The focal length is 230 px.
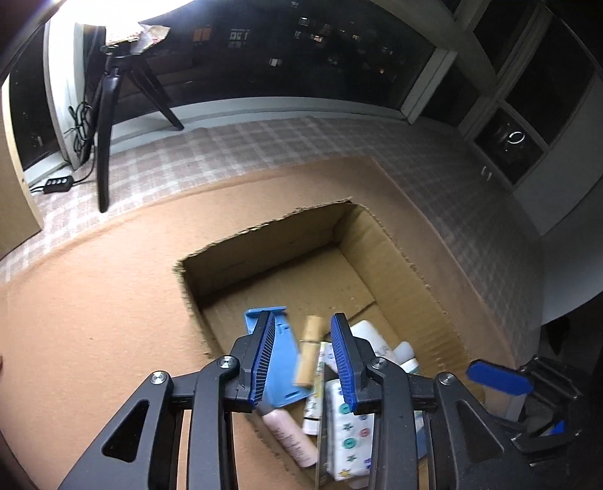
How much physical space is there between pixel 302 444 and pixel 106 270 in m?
0.232

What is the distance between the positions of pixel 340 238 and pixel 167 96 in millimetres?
373

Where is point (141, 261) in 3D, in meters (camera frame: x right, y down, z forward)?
(-0.156, 0.005, 0.185)

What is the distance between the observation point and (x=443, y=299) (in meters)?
0.271

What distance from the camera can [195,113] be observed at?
12.40 inches

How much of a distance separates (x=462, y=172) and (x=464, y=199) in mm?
198

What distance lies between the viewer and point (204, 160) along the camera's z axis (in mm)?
281

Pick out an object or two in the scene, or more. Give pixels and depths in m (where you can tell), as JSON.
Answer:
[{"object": "checked cloth", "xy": [264, 143], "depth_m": 0.334}, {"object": "brown felt mat", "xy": [95, 320]}, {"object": "patterned tissue pack", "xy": [348, 425], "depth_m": 0.114}, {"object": "blurred tan roll", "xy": [309, 354], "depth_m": 0.171}, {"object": "pink bottle", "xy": [290, 434], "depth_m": 0.131}, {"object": "black tripod", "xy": [109, 113]}]

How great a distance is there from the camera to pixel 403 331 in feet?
0.700

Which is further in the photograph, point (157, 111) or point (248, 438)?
point (157, 111)

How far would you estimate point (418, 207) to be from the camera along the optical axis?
14.53 inches

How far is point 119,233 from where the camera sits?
190mm

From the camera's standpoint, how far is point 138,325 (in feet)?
0.518

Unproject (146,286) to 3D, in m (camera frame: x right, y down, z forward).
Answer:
(-0.143, 0.027, 0.177)

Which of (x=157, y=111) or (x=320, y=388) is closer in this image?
(x=320, y=388)

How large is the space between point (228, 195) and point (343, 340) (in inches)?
8.60

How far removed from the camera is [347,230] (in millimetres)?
233

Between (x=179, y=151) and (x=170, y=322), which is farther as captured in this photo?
(x=179, y=151)
